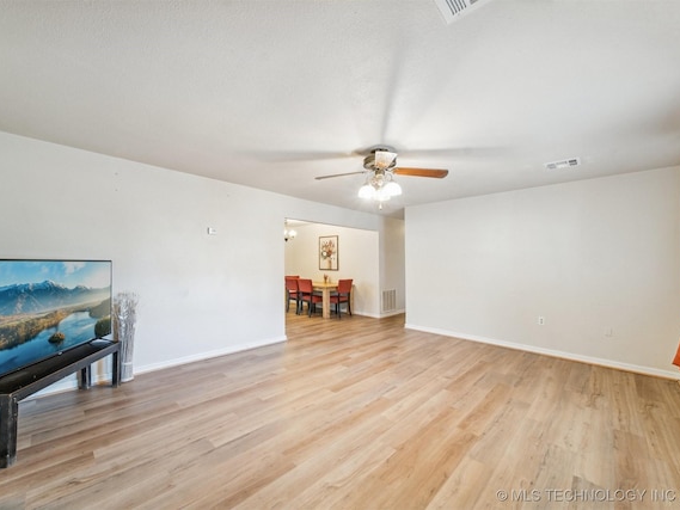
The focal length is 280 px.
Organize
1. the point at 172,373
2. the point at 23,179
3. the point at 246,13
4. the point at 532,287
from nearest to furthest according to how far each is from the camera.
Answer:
the point at 246,13
the point at 23,179
the point at 172,373
the point at 532,287

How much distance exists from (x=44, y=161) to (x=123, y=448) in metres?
2.80

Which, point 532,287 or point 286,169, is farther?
point 532,287

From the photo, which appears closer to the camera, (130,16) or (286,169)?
(130,16)

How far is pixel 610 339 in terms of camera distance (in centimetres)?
380

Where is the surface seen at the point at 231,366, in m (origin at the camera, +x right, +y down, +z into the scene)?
(-1.41, 1.43, 3.58)

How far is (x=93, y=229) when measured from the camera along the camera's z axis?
9.76 ft

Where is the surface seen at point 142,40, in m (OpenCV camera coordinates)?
(-1.03, -1.12, 1.43)

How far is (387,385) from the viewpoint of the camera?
10.2 feet

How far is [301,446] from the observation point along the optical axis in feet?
6.76

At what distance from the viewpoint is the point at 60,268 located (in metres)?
2.44

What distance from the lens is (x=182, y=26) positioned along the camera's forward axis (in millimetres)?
1353

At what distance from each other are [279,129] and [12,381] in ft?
9.03

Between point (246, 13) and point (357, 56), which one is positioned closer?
point (246, 13)

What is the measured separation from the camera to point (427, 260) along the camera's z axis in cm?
562

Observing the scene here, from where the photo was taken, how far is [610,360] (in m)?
3.79

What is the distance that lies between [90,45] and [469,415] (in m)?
3.72

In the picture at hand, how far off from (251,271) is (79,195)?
220 cm

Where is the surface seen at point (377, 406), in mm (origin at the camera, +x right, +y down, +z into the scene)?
(342, 1422, 2644)

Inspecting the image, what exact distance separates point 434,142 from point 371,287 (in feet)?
15.4

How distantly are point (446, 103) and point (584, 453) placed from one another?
2.70 meters

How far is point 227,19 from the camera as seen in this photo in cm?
132

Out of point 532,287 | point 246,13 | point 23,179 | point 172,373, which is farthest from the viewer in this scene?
point 532,287
